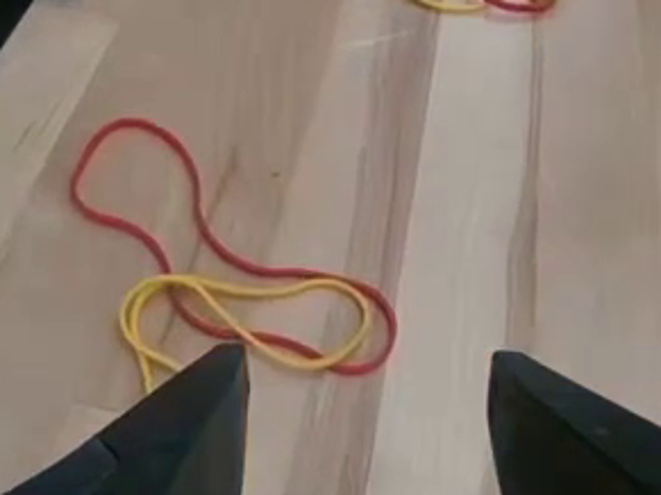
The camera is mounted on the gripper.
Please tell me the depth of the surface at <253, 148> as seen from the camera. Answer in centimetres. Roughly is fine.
The surface at <253, 148> has a depth from the camera of 29 centimetres.
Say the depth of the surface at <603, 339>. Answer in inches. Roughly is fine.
From where the picture was taken, the surface at <603, 339> is about 10 inches away.
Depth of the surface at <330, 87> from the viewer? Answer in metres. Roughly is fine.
The estimated depth of the surface at <330, 87> from the camera is 0.31 metres.
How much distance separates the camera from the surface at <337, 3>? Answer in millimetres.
Relative to the camera, the surface at <337, 3> sits at a depth of 345 millimetres.
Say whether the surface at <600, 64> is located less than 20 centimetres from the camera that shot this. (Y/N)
N
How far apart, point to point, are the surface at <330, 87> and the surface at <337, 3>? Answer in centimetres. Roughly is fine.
The surface at <337, 3> lies at a distance from the surface at <330, 87> of about 6 centimetres.
